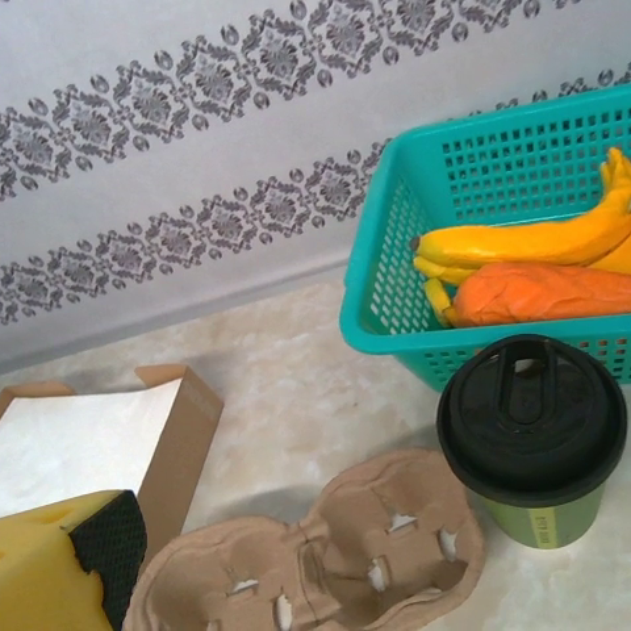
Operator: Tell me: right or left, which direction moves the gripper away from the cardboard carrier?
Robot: Right
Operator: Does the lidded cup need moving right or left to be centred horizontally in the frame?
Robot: Left
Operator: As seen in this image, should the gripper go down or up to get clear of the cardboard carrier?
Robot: Up
